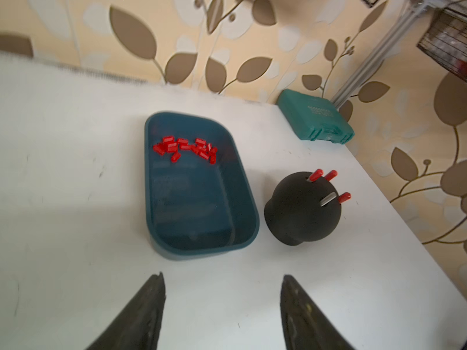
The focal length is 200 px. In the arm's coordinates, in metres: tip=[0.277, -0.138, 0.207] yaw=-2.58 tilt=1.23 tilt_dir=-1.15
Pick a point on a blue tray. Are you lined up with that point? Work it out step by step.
Blue tray: at (200, 208)
Spot straight below the gripper: (158, 330)
Gap right in the picture ≈ 0.036 m
Gap up in the picture ≈ 0.163 m
Picture right, in the arm's axes = (cos(yaw), sin(yaw)) = (cos(-2.58), sin(-2.58)) = (-0.846, -0.533)
Picture up, in the arm's axes = (-sin(yaw), cos(yaw)) = (0.533, -0.846)
Move = gap right * picture right + gap up * picture up = 0.036 * (-0.846, -0.533) + 0.163 * (0.533, -0.846) = (0.056, -0.157) m
Goal = tip + move = (0.277, -0.138) + (0.056, -0.157) = (0.333, -0.295) m
Distance to move = sqrt(0.056^2 + (-0.157)^2) = 0.167 m
Lined up (within 0.02 m)? 0.167 >= 0.02, so no
